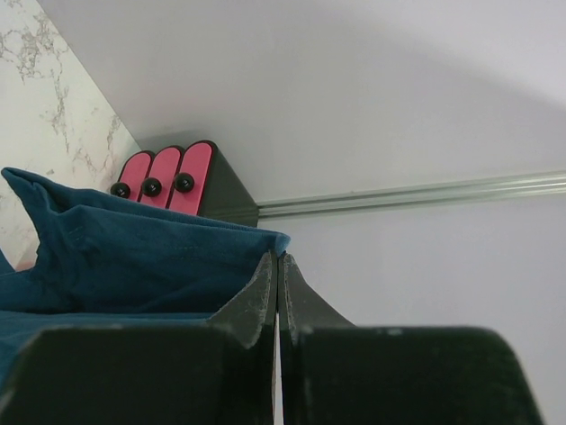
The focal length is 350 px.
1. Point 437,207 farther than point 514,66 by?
15.3 cm
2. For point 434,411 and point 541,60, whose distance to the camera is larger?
point 541,60
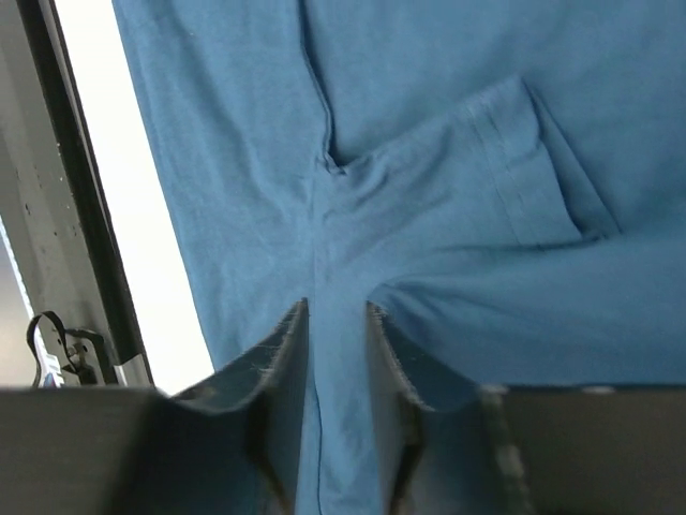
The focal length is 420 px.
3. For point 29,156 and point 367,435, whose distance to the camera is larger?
point 29,156
